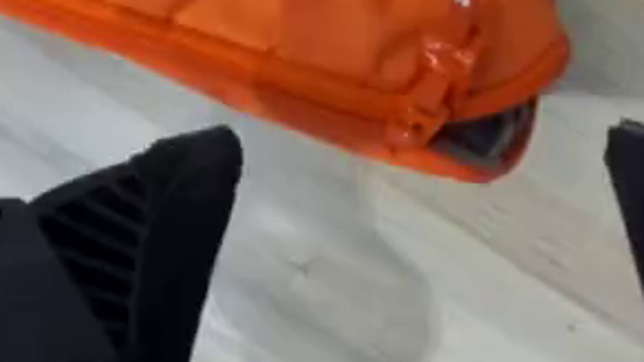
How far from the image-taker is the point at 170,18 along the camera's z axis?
24.7cm

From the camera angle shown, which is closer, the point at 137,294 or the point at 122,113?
the point at 137,294

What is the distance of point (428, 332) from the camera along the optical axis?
15.87 inches

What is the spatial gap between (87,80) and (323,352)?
0.598 ft

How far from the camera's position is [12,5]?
0.251 meters

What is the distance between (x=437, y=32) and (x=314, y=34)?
1.46 inches

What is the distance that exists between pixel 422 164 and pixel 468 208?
104 mm

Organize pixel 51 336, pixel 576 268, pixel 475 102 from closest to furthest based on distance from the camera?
pixel 51 336 < pixel 475 102 < pixel 576 268

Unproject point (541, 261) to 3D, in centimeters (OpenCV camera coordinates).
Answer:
(9.7, 3.6, 35.5)

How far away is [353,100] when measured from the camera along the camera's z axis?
0.790 feet

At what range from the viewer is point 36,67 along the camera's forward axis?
1.320 feet

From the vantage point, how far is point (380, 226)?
1.239ft

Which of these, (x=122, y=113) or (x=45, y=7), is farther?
(x=122, y=113)

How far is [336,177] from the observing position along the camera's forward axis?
0.371 m

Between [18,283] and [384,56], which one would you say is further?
[384,56]

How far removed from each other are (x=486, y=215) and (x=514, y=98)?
12.1 cm

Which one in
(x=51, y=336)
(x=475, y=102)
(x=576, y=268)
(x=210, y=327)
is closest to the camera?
(x=51, y=336)

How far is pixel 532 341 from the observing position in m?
0.382

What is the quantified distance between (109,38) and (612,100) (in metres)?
0.183

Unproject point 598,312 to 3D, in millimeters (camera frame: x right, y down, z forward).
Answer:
(124, 59, 358)

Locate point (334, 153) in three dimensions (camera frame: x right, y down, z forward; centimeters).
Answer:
(0.6, -1.3, 36.5)

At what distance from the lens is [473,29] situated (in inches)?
9.17
